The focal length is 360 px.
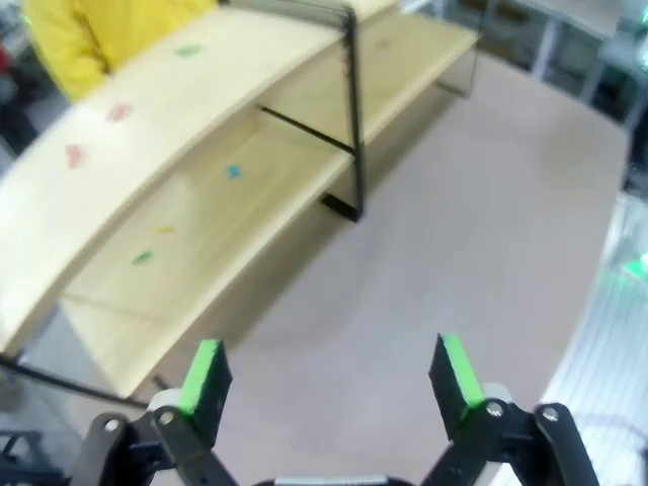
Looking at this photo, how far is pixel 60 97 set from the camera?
2.762m

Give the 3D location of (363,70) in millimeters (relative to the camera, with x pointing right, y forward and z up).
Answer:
(53, 545, 310)

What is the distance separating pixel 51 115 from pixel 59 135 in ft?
11.895

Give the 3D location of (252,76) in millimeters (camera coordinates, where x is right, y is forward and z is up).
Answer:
(-66, 275, 153)

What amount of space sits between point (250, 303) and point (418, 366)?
267 millimetres

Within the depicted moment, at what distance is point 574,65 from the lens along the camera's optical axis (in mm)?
2241

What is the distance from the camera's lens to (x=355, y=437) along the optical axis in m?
0.447

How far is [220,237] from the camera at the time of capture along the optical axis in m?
0.417

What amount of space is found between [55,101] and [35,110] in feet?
1.115

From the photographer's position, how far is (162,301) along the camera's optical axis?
386 millimetres

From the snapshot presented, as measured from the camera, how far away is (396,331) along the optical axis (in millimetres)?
510

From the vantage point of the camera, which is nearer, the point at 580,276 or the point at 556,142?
the point at 580,276

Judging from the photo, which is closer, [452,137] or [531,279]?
[531,279]

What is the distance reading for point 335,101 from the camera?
50.4cm

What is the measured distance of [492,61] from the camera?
0.796 metres

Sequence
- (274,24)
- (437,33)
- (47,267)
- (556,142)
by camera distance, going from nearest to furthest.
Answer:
1. (47,267)
2. (274,24)
3. (437,33)
4. (556,142)

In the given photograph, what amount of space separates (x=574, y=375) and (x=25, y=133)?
345.0cm

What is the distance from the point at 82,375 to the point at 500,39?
132.78 inches

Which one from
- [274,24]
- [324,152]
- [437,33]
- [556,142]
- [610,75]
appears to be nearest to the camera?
[274,24]

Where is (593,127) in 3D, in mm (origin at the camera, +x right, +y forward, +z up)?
(619, 668, 312)

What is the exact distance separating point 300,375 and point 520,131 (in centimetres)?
64.3

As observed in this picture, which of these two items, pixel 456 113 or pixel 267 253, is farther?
pixel 456 113

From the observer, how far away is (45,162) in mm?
262
